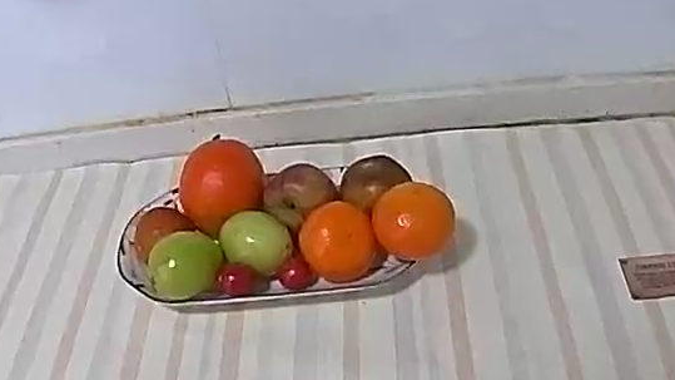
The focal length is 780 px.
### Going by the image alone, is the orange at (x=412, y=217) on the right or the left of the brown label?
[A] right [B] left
B

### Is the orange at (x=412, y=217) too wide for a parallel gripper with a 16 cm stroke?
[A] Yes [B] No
B

